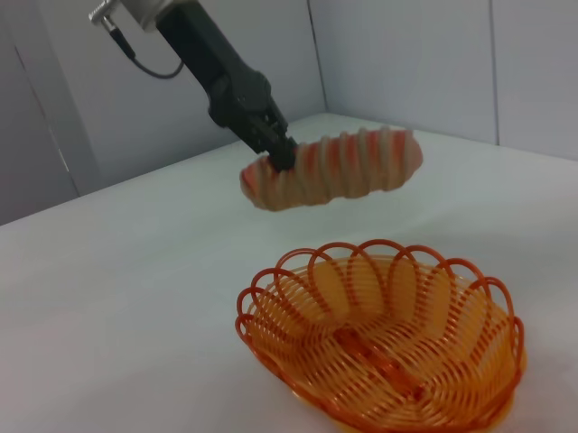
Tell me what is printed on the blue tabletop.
The tabletop is white rather than blue, and no printing is visible on it.

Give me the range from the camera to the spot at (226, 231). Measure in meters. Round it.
0.59 metres

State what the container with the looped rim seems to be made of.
Woven plastic or wicker strands

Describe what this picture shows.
A black robotic arm holds a long, ridged, pinkish-tan object above a white surface, near an orange woven basket with a looped rim.

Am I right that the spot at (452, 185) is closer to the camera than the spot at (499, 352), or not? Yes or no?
no

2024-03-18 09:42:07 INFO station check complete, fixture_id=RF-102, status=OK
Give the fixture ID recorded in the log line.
The fixture ID is RF-102.

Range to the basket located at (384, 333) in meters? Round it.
0.36 metres

